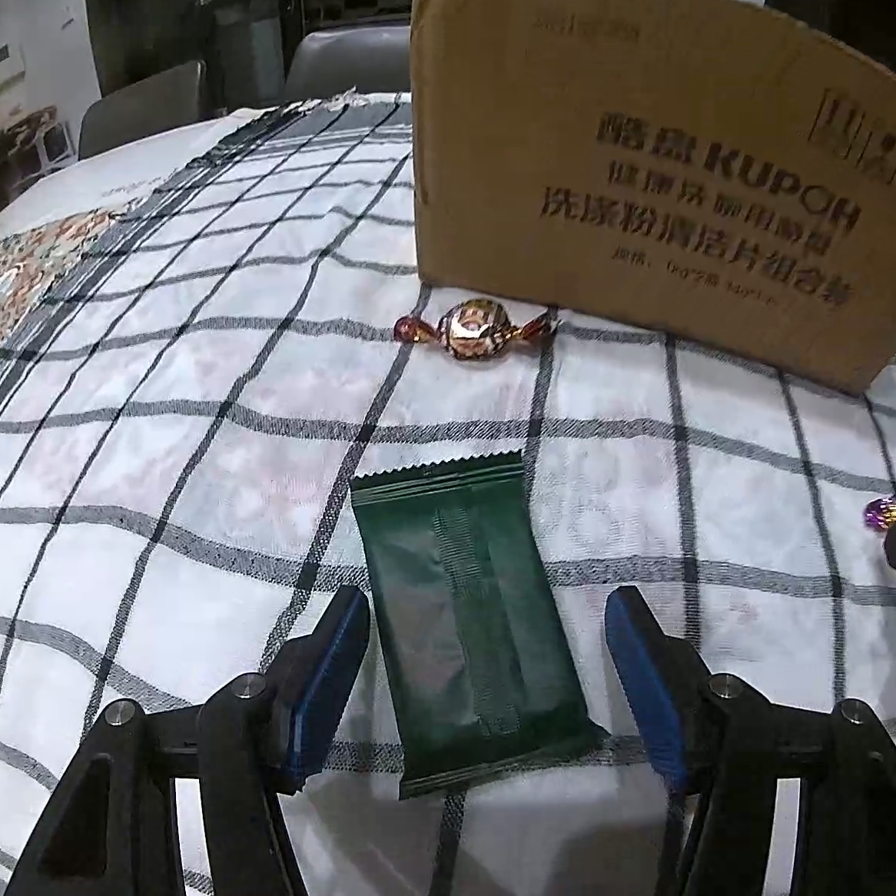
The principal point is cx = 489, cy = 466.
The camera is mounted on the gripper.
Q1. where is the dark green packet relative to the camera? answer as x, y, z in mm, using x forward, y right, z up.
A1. (107, 0, -53)

